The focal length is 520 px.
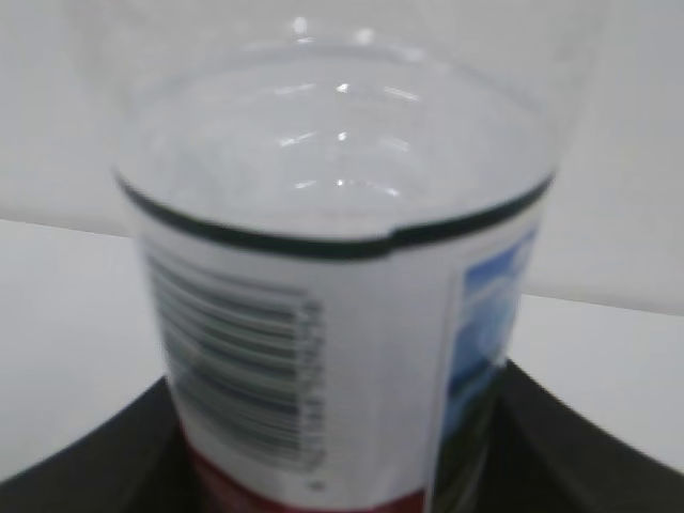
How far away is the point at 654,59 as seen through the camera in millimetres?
348

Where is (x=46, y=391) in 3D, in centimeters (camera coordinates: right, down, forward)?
(-19.3, 10.0, 34.2)

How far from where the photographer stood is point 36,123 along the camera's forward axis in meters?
0.470

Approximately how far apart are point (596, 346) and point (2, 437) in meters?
0.398

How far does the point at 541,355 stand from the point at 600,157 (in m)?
0.151

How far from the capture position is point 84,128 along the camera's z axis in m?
0.463

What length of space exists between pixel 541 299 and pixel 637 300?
0.081 m

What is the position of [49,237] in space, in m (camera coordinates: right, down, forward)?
(-0.279, 0.001, 0.501)

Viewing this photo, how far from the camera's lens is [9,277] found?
1.463 ft

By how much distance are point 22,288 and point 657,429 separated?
0.476 meters

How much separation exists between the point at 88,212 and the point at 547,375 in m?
0.434

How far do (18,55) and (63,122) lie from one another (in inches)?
2.42

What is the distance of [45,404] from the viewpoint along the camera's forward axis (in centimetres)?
33.3

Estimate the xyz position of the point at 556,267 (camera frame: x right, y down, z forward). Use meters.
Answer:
(0.177, 0.026, 0.440)

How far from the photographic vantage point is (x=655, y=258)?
41.8 cm

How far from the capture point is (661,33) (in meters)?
0.340

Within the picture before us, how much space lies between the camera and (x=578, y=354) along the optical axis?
0.383m

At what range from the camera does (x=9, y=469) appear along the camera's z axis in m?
0.293
